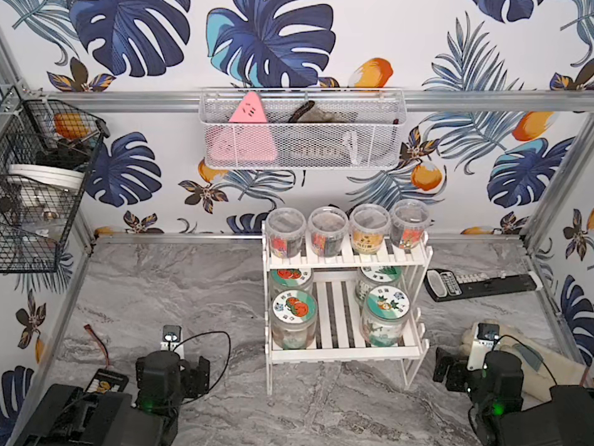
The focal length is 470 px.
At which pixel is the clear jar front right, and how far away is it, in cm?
(370, 224), 79.5 cm
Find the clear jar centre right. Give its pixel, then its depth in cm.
(411, 219), 79.8 cm
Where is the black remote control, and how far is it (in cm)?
(440, 284), 114.0 cm
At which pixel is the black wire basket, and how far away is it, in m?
(26, 198), 0.926 m
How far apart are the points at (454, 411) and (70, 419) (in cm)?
71.3
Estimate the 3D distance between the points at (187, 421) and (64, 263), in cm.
55.0
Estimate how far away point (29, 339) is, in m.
1.02
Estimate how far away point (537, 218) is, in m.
1.21
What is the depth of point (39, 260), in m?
0.79
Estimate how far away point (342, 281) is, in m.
0.98
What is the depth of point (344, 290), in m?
0.97
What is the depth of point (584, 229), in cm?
107.0
